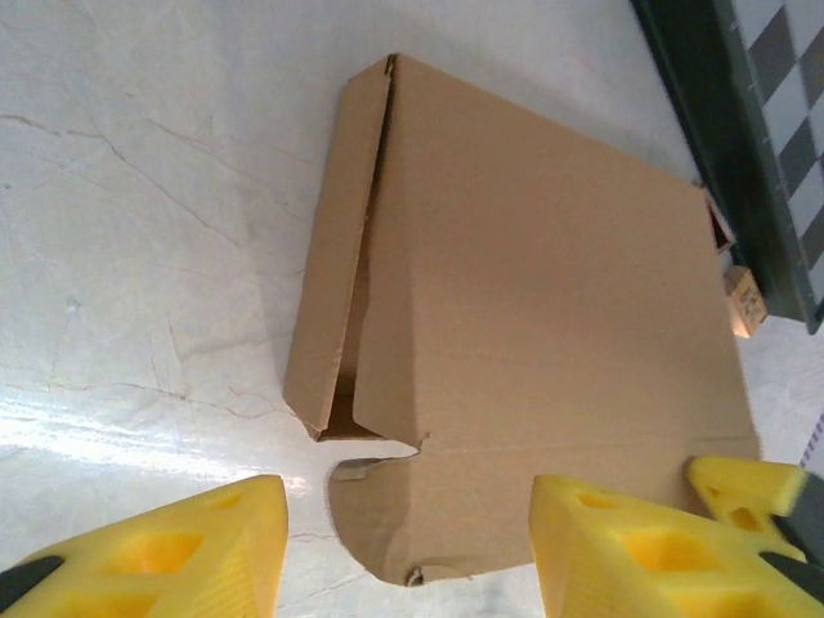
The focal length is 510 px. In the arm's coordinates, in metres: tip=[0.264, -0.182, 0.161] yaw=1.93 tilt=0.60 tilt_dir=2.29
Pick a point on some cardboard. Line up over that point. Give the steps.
Cardboard: at (513, 312)
Where the gripper would land: (218, 324)
Offset right in the image ~ 0.082 m
Offset up in the image ~ 0.012 m
Image right, in the arm's axes = (cos(yaw), sin(yaw)) = (cos(1.93), sin(1.93)) = (-0.352, 0.936)
Image up, in the arm's axes = (-sin(yaw), cos(yaw)) = (-0.936, -0.352)
Move = offset right * image right + offset up * image up = 0.082 * (-0.352, 0.936) + 0.012 * (-0.936, -0.352) = (-0.040, 0.073) m
Target = tip + move = (0.264, -0.182) + (-0.040, 0.073) = (0.224, -0.109) m
Distance to move = sqrt((-0.040)**2 + 0.073**2) = 0.083 m
Lined up before moving (within 0.02 m)? 0.083 >= 0.02, so no
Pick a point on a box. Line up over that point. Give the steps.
Box: at (748, 309)
Where the gripper would land: (218, 324)
Offset right in the image ~ 0.401 m
Offset up in the image ~ -0.045 m, after correcting for the viewing angle (in raw pixels, the point is above the landing spot)
Image right, in the arm's axes = (cos(yaw), sin(yaw)) = (cos(1.93), sin(1.93)) = (-0.352, 0.936)
Image up, in the arm's axes = (-sin(yaw), cos(yaw)) = (-0.936, -0.352)
Move = offset right * image right + offset up * image up = 0.401 * (-0.352, 0.936) + (-0.045) * (-0.936, -0.352) = (-0.099, 0.391) m
Target = tip + move = (0.264, -0.182) + (-0.099, 0.391) = (0.165, 0.209) m
Distance to move = sqrt((-0.099)**2 + 0.391**2) = 0.403 m
Lined up before moving (within 0.02 m)? 0.403 >= 0.02, so no
